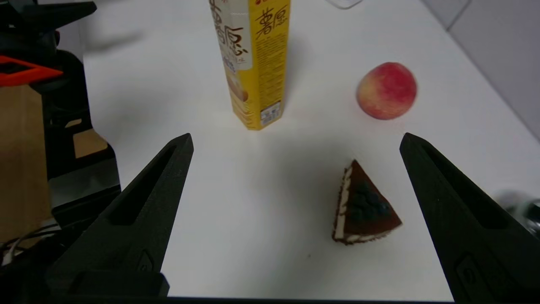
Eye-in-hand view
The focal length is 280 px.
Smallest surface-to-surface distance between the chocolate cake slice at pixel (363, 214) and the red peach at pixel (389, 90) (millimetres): 91 millimeters
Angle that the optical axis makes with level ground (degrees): 65°
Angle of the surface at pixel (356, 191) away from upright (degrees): 76°
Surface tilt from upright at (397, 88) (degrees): 54°
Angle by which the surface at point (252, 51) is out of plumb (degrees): 0°
